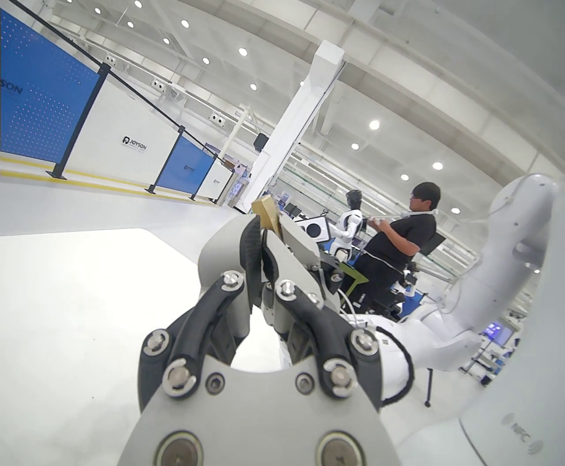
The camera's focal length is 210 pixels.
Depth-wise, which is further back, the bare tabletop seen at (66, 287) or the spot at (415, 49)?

the spot at (415, 49)

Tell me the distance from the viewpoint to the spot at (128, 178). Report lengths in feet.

9.2 ft

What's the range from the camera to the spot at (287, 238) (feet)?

0.5 ft

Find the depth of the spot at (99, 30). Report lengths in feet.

16.9 ft

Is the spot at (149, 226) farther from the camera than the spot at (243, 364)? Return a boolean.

true

